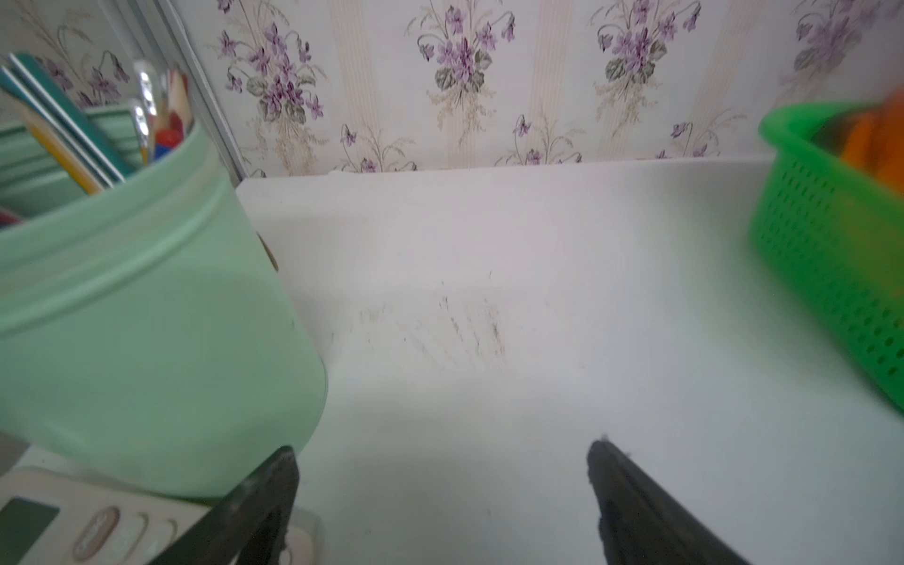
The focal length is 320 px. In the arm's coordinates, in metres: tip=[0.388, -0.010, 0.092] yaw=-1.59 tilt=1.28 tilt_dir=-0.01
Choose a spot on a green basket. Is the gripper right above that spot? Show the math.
Green basket: pixel (808, 234)
Where the gripper would land: (448, 528)
Error right in the picture ≈ 0.262 m
Error up in the picture ≈ 0.154 m
Picture right, in the arm's axes = (cos(yaw), sin(yaw)) = (cos(-1.59), sin(-1.59)) = (-0.019, -1.000)
Picture up, in the arm's axes = (-sin(yaw), cos(yaw)) = (1.000, -0.019)
Move = error right × picture right + error up × picture up = 0.262 × (-0.019, -1.000) + 0.154 × (1.000, -0.019) = (0.149, -0.265) m
Target = tip + move = (0.388, -0.010) + (0.149, -0.265) = (0.537, -0.275) m
Distance to move = √(0.149² + (-0.265)²) = 0.304 m
Lined up (within 0.02 m)? 0.304 ≥ 0.02, so no
